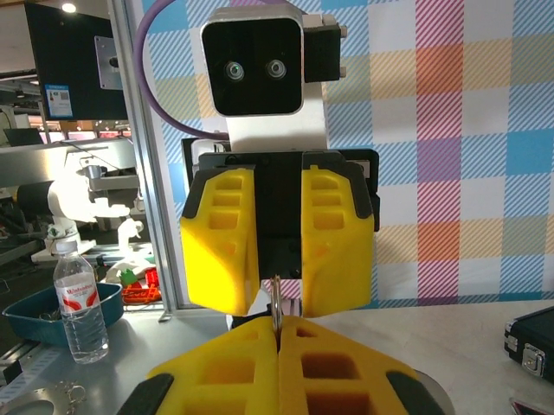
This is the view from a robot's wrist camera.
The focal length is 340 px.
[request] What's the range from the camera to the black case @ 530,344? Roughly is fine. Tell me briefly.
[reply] Around 481 mm.
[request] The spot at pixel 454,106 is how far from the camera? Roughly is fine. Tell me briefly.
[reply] Roughly 665 mm.
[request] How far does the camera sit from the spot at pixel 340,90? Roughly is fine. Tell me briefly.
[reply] Looks like 674 mm.
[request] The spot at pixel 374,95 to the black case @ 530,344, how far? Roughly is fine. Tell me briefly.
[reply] 489 mm
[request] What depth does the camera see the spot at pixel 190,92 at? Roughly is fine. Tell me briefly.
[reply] Around 705 mm.
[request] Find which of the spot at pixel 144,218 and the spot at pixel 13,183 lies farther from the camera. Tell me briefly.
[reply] The spot at pixel 144,218.
